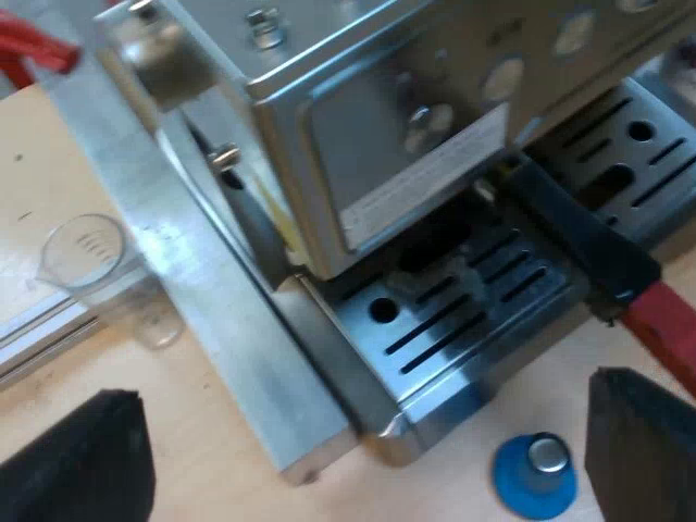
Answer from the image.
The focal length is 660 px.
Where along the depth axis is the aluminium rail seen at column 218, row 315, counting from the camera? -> about 43.5cm
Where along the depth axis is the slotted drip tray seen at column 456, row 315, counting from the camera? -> about 40.8cm
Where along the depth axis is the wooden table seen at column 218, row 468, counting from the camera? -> about 44.0cm
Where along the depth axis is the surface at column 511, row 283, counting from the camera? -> about 41.4cm
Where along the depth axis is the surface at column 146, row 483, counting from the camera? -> about 11.4cm
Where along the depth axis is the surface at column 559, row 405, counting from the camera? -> about 43.2cm
